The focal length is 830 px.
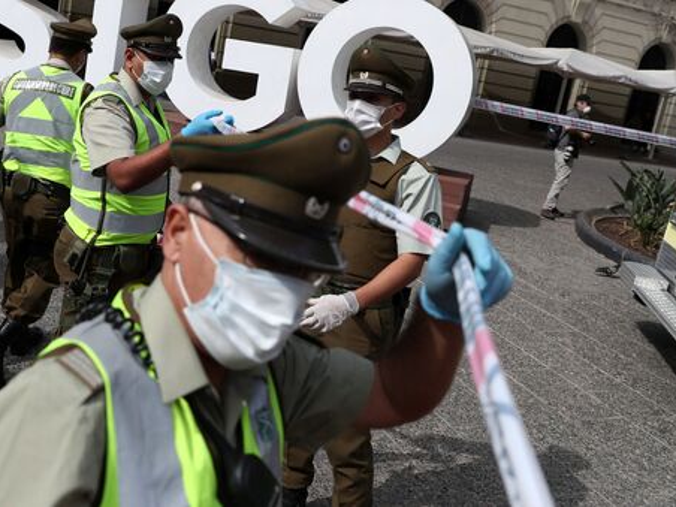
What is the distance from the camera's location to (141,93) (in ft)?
12.4

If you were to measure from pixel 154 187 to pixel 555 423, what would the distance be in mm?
2733

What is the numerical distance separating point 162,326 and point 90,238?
89.8 inches

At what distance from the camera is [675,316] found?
586 cm

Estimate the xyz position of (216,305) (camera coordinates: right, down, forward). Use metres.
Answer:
(-0.21, 0.09, 1.41)

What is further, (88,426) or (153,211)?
(153,211)

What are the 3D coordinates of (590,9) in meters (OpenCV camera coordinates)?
(7.94, -7.69, 26.40)

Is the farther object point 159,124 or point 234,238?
point 159,124

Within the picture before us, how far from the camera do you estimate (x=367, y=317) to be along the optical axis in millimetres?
3318

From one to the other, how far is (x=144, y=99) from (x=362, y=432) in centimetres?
181

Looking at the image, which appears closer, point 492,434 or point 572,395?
point 492,434

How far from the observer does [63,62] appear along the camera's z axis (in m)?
4.48

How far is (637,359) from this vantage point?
629 cm

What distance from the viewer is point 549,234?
10.6m

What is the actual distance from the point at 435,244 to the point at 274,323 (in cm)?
38

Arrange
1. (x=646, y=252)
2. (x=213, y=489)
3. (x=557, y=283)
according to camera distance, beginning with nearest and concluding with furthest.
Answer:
(x=213, y=489), (x=557, y=283), (x=646, y=252)

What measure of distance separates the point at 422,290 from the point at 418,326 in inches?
3.9

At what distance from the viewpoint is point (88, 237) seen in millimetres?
3567

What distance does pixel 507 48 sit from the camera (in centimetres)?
2020

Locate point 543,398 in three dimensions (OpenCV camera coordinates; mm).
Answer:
(1281, 904, 5214)

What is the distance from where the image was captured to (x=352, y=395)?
187 cm

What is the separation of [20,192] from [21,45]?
20714mm

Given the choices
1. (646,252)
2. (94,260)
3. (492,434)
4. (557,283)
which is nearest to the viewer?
(492,434)
